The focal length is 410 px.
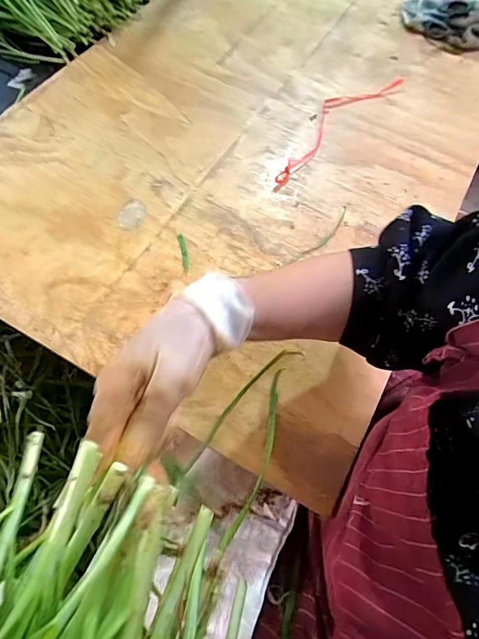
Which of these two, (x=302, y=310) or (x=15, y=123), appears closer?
(x=302, y=310)

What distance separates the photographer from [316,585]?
0.366 meters

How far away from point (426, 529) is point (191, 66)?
691 millimetres

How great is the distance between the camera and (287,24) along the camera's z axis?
0.721 meters

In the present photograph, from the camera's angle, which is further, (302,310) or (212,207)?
(212,207)

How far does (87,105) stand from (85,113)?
2.0cm

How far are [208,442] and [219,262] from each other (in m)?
0.206

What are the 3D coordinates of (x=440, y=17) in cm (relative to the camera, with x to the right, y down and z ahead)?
(36.6, -55.1, 74.3)

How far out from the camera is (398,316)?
1.028 feet

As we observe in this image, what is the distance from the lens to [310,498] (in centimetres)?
37.1

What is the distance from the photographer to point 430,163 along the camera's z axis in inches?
23.06

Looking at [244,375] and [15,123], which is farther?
[15,123]

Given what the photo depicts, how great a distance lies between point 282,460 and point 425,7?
2.849 feet

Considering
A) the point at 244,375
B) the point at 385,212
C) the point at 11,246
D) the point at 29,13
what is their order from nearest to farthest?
the point at 244,375 < the point at 11,246 < the point at 385,212 < the point at 29,13

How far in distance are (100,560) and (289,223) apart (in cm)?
43.0

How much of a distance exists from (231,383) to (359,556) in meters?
0.193

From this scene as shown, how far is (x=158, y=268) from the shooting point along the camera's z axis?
0.470 meters

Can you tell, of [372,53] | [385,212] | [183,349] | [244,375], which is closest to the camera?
[183,349]

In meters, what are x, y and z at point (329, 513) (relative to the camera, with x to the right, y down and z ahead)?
(0.080, 0.174, 0.366)

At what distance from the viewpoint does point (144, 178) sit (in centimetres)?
53.0

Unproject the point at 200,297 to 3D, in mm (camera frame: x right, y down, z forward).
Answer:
(-26, -14, 267)

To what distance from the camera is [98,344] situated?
425 millimetres

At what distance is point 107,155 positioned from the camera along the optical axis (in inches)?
21.56
